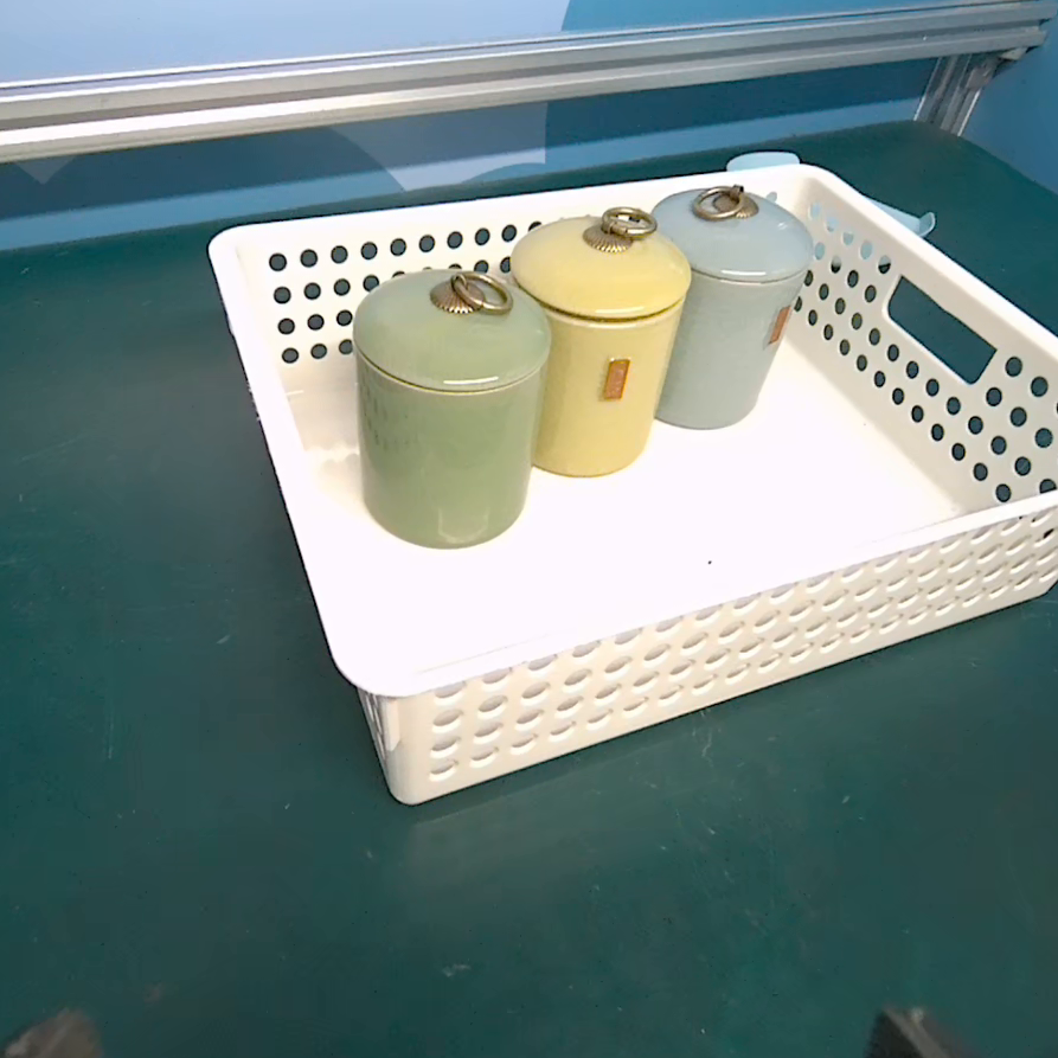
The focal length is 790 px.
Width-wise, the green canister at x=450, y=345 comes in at 7 cm.
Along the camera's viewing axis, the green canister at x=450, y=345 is 30 cm out.
